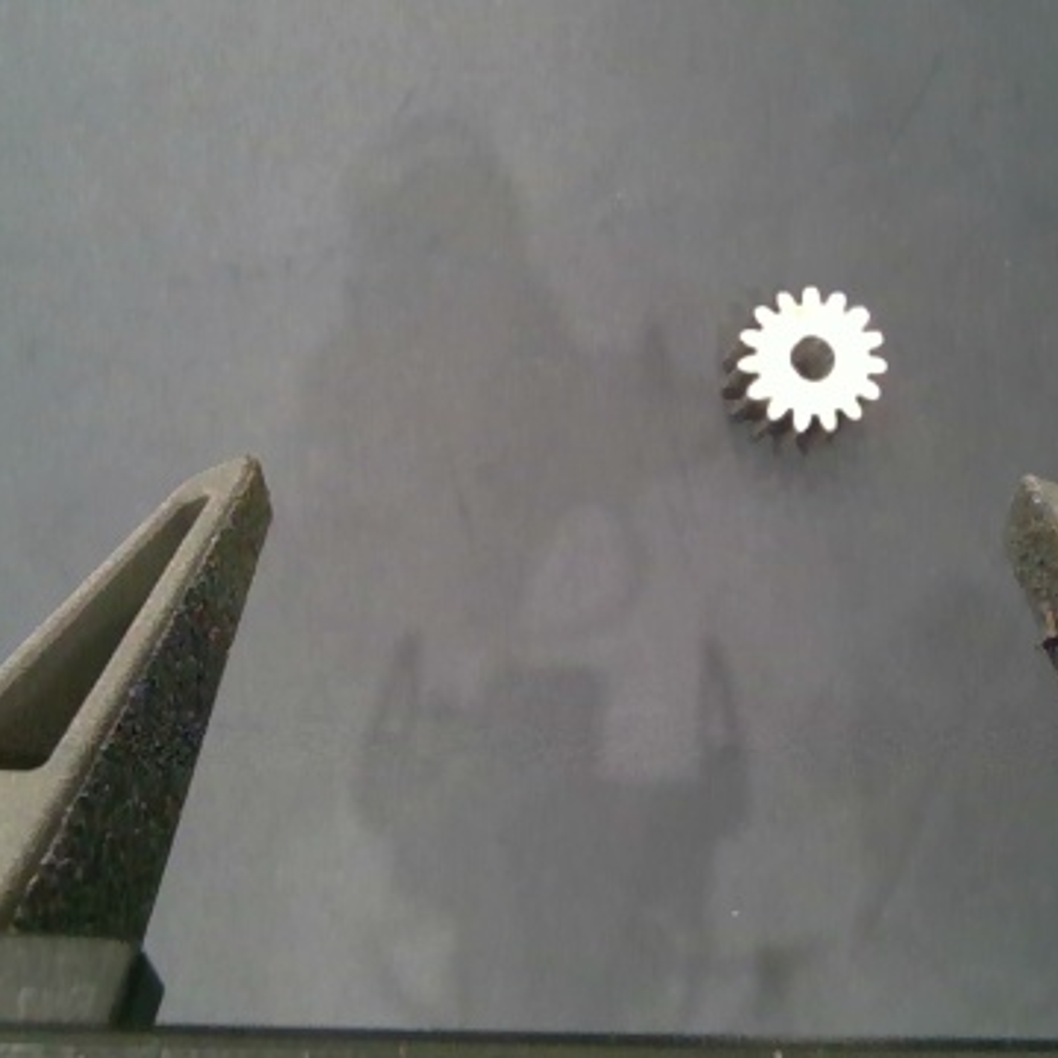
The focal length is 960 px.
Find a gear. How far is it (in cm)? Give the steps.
Position in the image: (803, 368)
Endpoints: (744, 347), (876, 388)
Size in the image = sqrt((876 - 744)^2 + (388 - 347)^2) = 138 px
Real size ≈ 4.6 cm
Depth = focal length * real size / size in the image = 960 * 4.6 / 138 = 32.0 cm
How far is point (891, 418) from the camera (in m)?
0.352
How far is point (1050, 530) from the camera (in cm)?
11.6
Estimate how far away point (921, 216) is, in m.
0.362
